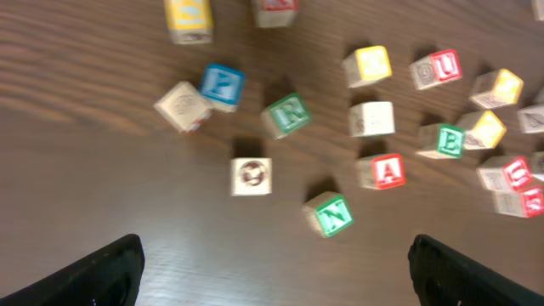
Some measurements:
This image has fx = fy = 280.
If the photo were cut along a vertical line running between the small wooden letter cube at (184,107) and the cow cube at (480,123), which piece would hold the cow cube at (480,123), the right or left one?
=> Right
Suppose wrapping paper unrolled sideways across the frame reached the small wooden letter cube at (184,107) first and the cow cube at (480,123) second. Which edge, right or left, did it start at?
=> Left
